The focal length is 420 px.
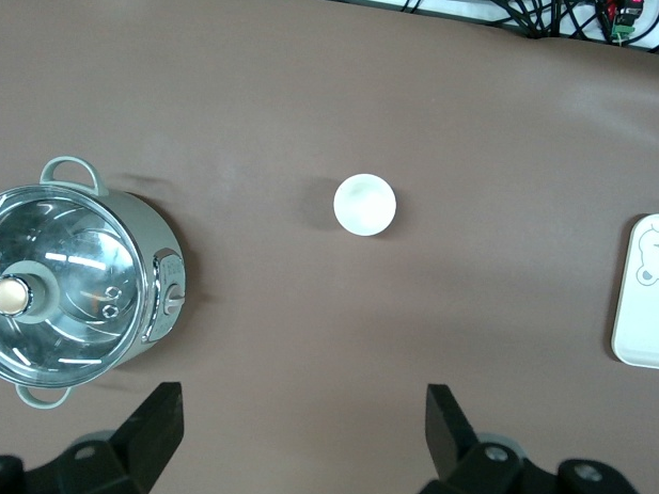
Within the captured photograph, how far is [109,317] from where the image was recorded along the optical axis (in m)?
0.541

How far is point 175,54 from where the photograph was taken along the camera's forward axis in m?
0.596

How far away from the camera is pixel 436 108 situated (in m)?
0.592

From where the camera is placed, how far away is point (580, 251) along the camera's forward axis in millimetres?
597

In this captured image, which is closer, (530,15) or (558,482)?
(558,482)

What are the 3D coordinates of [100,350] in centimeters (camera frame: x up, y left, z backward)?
(-13.6, 29.9, -53.8)

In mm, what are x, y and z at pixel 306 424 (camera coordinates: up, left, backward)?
(-267, 35, -620)

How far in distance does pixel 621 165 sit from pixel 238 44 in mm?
576

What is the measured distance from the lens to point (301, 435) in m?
0.621

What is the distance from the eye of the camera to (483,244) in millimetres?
600

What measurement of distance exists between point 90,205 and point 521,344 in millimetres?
606

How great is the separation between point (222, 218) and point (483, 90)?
0.418 meters

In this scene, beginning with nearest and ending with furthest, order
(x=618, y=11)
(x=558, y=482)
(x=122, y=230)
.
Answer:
(x=558, y=482) → (x=122, y=230) → (x=618, y=11)

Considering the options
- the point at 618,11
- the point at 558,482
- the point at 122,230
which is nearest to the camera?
the point at 558,482

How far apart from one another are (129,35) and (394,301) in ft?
1.786

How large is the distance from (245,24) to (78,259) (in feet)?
1.318

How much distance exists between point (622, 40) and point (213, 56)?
0.581 metres

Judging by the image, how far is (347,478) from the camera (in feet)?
2.043

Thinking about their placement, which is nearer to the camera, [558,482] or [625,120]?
[558,482]

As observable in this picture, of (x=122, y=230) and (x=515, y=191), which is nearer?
(x=122, y=230)

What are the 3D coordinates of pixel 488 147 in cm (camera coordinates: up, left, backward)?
(14.3, -22.9, -59.3)

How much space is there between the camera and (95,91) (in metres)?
0.601

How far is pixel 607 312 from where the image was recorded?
23.65 inches
